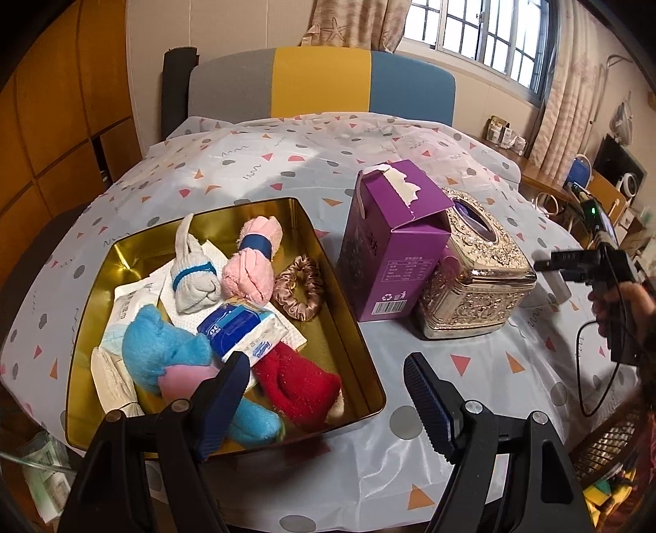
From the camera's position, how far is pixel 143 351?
149mm

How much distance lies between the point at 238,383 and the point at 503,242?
26.5cm

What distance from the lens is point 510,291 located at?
0.20 meters

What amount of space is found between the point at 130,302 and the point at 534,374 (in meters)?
0.47

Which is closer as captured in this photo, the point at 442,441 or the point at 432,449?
the point at 442,441

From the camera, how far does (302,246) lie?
31.7cm

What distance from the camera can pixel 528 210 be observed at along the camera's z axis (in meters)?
0.52

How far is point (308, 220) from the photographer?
0.906 feet

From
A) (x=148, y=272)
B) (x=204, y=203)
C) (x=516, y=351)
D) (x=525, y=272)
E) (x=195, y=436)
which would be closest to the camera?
(x=195, y=436)

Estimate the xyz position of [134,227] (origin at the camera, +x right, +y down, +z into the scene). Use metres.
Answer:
(-0.349, -0.108, 0.353)

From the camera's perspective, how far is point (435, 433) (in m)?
0.07

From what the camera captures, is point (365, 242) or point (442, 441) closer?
point (442, 441)

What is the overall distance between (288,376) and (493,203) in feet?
1.81

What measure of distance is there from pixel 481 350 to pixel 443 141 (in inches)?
26.34

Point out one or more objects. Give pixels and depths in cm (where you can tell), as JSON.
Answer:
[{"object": "blue-and-white tissue pack", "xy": [246, 328], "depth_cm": 17.1}, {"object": "shallow gold rectangular metal tin", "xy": [345, 313], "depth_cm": 20.8}, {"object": "blue plush toy", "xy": [164, 349], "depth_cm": 15.9}, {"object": "red fuzzy sock", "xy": [299, 388], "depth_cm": 16.8}, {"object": "blue band", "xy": [183, 273]}, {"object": "white block", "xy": [556, 285]}]

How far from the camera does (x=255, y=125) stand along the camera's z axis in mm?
745

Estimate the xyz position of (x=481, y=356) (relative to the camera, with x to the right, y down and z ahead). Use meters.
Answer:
(0.175, 0.078, 0.235)

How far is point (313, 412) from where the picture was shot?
0.532 feet
